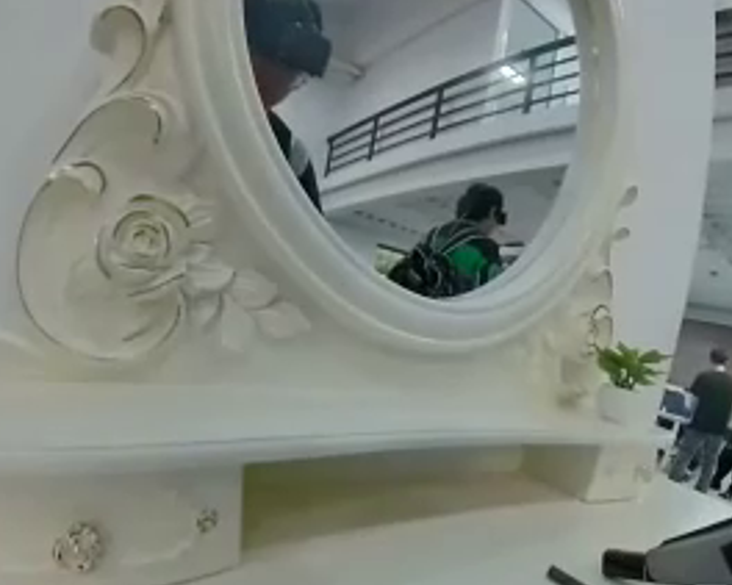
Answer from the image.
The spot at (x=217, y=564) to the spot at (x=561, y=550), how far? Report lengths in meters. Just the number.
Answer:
0.273
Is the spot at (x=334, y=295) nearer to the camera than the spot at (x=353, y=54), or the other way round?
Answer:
spot at (x=334, y=295)
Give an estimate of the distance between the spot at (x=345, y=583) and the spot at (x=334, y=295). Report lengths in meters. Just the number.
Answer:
0.218
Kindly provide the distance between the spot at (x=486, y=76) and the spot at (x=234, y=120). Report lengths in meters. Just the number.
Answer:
4.791
